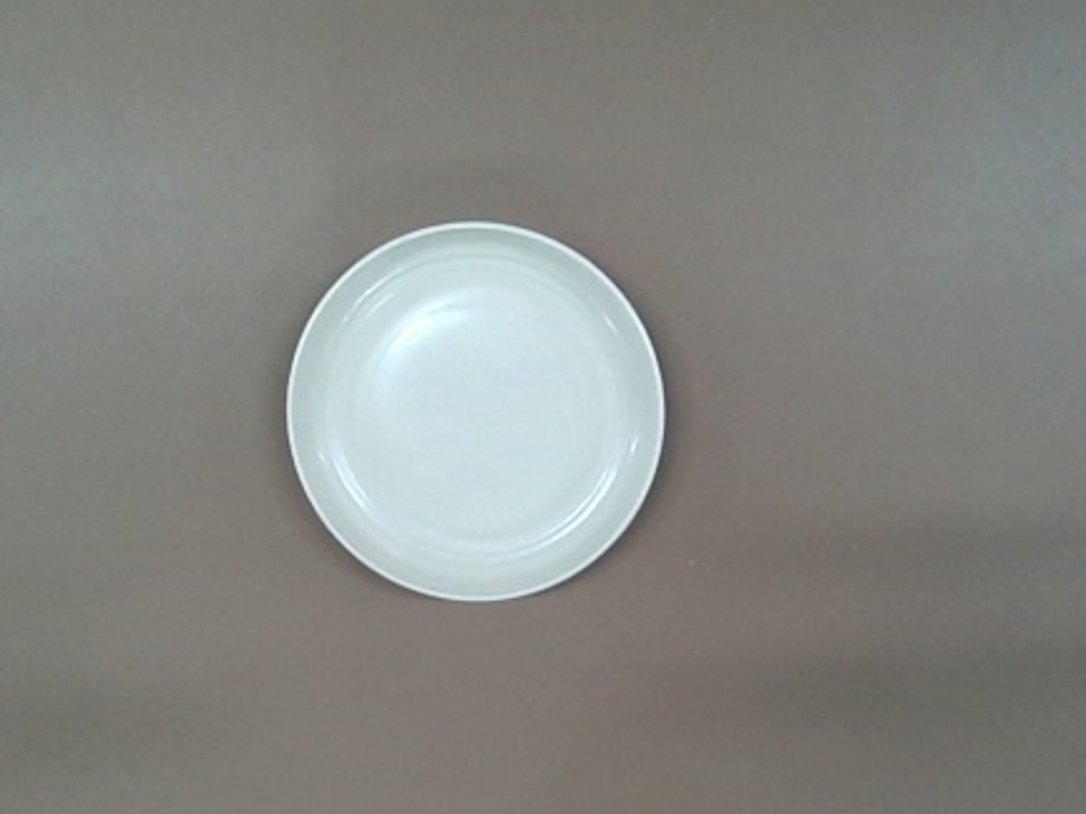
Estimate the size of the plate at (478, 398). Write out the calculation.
Real span ≈ 19.9 cm
Edge pixels: (475, 224), (475, 599)
Span in pixels = 599 − 224 = 375 px
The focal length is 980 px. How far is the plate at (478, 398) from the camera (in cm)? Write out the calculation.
Depth = focal length × real span / span in pixels = 980 × 19.9 / 375 = 52.0 cm
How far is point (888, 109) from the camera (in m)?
0.500
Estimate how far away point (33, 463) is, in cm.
54.1
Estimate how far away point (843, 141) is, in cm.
50.3
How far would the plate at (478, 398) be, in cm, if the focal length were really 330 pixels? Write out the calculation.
Depth = focal length × real span / span in pixels = 330 × 19.9 / 375 = 17.5 cm
